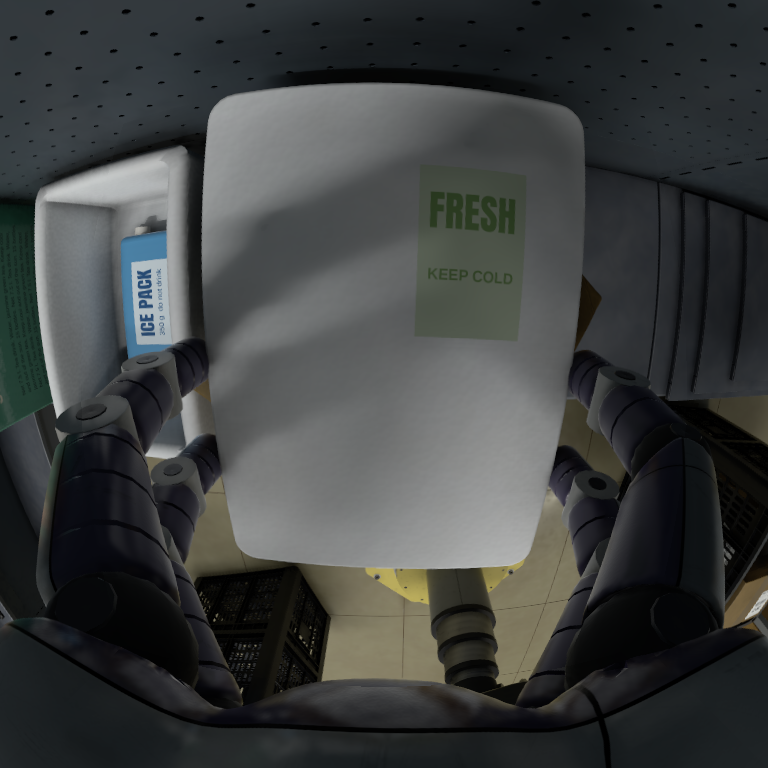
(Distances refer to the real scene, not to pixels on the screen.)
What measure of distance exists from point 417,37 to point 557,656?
0.272 meters

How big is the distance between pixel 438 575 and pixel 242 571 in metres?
0.790

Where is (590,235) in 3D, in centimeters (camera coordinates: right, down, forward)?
(23.0, -16.6, 36.6)

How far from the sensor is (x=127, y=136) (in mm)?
214

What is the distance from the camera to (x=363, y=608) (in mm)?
1342

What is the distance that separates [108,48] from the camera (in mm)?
100

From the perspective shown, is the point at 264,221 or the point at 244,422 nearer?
the point at 264,221

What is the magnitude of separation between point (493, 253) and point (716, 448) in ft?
3.333

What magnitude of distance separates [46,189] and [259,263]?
29.1 centimetres

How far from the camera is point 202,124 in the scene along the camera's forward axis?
23.2cm

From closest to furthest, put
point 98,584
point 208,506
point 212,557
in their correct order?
point 98,584 < point 208,506 < point 212,557

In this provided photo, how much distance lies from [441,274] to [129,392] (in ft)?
0.454

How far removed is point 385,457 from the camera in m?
0.196

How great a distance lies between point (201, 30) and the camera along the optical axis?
11.3cm

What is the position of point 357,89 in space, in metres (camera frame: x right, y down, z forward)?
(-0.012, -0.136, 0.142)

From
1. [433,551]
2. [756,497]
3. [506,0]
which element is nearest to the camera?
[506,0]

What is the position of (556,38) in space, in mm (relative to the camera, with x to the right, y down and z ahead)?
(88, -176, 126)

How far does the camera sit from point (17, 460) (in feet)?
3.369

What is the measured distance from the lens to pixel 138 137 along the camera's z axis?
0.223 m

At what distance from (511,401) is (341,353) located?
3.43 inches

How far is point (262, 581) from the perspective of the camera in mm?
1311

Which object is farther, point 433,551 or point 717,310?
point 717,310

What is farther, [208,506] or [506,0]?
[208,506]
